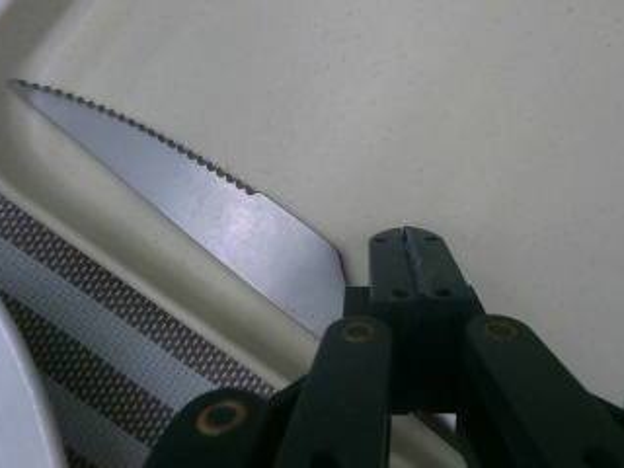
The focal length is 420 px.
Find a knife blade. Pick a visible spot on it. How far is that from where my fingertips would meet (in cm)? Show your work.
Where the fingertips would meet: at (404, 262), depth ≈ 11.4 cm
Knife blade: at (260, 240), depth ≈ 11.4 cm
Ahead = object depth - fingertip depth = 11.4 - 11.4 = 0.0 cm
Right of the fingertips ≈ -3.9 cm
Down from the fingertips ≈ -0.6 cm
Total distance = √(ahead² + right² + down²) = √(0.0² + (-3.9)² + (-0.6)²) = 3.9 cm
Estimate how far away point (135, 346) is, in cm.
11.3
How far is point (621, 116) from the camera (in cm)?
12.1
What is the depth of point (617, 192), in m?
0.12
